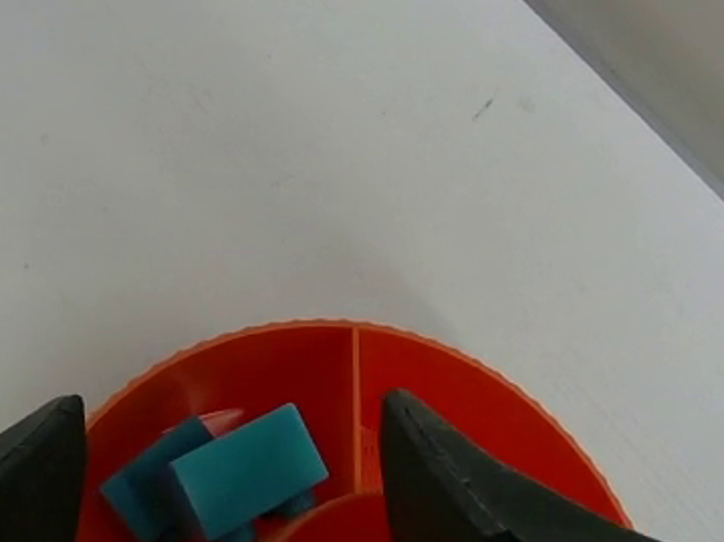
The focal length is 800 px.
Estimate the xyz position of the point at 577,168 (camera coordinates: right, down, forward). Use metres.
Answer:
(0.094, -0.045, 0.367)

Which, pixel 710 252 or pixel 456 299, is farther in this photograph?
pixel 710 252

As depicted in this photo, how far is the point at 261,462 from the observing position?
17.3cm

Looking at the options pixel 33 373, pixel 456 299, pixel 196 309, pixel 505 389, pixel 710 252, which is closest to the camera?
pixel 505 389

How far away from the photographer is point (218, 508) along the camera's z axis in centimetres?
16.6

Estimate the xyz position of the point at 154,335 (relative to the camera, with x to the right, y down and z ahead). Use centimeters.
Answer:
(-7.2, 2.2, 27.1)

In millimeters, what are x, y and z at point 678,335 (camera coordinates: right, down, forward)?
(130, 27, 346)

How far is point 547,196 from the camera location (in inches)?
13.97

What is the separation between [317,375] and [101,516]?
6.1cm

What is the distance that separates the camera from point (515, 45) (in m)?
0.388

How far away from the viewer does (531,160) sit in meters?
0.361

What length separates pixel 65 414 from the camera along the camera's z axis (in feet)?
0.419

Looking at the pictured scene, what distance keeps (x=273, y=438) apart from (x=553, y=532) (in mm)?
101

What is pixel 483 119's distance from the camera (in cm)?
36.2

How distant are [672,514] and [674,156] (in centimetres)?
16.8

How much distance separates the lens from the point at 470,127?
14.09 inches

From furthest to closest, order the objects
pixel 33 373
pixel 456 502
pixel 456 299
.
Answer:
pixel 456 299 > pixel 33 373 > pixel 456 502

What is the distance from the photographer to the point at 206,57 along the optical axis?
1.076 feet

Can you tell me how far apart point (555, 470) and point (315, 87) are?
0.200 m

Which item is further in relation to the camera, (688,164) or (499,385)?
(688,164)

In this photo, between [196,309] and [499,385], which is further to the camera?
[196,309]

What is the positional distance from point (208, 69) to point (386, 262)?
0.354 feet

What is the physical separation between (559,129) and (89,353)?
0.231 meters
